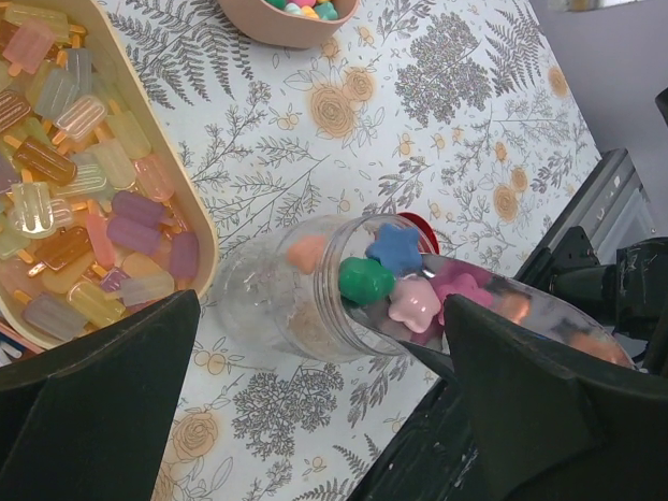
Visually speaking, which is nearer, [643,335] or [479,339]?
[479,339]

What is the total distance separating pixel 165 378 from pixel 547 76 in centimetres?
57.5

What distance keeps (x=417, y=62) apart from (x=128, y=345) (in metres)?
0.386

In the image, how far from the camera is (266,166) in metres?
0.299

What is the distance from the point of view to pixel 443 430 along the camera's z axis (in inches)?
14.16

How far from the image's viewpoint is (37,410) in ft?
0.215

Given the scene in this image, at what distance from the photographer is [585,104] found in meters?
0.600

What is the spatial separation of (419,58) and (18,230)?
0.356m

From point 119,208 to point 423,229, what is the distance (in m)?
0.236

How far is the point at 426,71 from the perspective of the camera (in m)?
0.406

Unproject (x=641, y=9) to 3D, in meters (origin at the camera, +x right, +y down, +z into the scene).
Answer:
(0.365, -0.286, 0.506)

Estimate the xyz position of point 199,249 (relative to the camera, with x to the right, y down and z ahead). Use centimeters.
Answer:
(-7.8, 0.0, 24.3)

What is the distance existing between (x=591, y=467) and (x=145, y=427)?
98 millimetres

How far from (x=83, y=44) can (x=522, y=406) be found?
0.888 ft

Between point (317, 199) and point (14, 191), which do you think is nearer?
point (14, 191)

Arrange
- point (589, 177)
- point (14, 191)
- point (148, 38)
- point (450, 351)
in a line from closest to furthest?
point (450, 351) → point (14, 191) → point (148, 38) → point (589, 177)

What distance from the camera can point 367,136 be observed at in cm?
35.5

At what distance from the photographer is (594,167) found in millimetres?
569

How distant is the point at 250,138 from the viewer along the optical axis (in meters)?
0.295

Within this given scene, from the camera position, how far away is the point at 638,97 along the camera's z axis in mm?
561

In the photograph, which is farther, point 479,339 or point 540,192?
point 540,192

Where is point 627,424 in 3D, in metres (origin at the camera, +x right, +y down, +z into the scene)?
(0.042, 0.025, 0.061)

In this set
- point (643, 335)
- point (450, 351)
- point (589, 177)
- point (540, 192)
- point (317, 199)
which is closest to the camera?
point (450, 351)
